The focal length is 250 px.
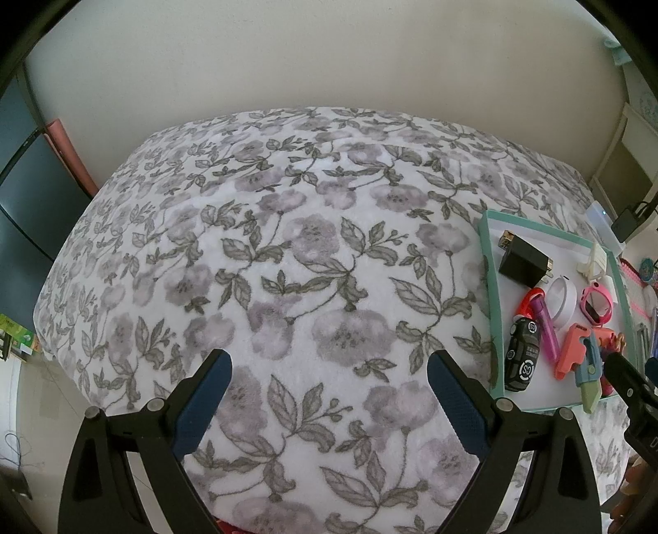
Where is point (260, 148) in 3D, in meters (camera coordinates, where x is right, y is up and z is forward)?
(-0.126, 0.250, 0.411)

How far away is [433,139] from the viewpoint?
385 millimetres

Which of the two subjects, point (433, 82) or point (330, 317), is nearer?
point (330, 317)

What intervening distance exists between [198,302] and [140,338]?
0.332 ft

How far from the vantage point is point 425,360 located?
0.218m

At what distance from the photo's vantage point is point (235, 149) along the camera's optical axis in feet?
1.387

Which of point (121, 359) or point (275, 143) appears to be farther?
point (275, 143)

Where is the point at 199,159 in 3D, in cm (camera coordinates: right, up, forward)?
(-26.5, 25.4, 42.8)

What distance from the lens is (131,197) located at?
406mm

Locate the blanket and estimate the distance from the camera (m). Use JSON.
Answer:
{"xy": [288, 245], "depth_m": 0.293}

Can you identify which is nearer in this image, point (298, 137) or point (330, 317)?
point (330, 317)

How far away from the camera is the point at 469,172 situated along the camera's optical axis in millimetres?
328

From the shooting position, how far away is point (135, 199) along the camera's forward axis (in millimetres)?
397

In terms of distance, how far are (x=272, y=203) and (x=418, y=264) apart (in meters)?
0.206

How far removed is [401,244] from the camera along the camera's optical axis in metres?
0.281

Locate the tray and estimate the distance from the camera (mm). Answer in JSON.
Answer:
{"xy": [492, 288], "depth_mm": 227}

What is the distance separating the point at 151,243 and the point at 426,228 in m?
0.398

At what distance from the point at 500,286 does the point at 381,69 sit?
1.623 feet

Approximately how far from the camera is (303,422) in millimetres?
201
